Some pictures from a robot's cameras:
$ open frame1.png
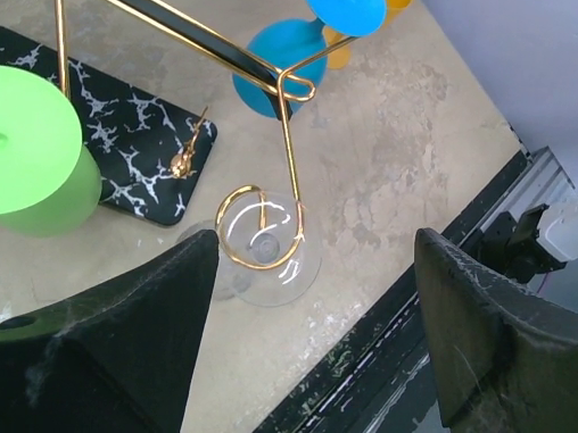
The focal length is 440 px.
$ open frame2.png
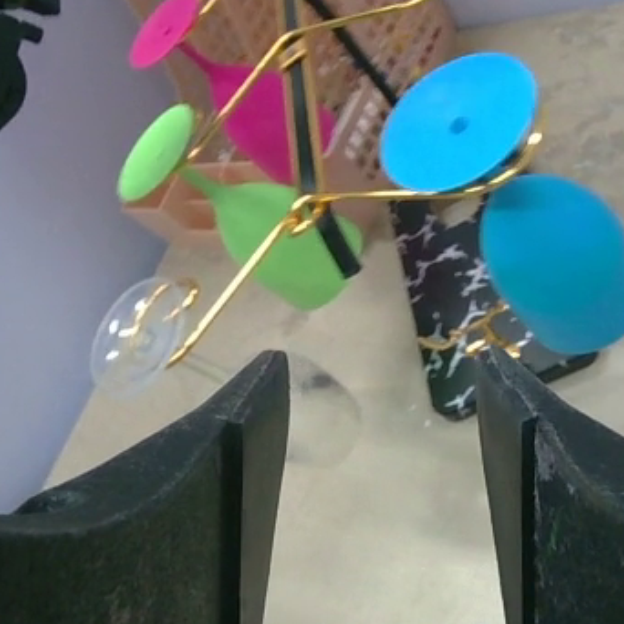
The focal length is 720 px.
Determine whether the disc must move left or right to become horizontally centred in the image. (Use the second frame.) left
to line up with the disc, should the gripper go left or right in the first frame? left
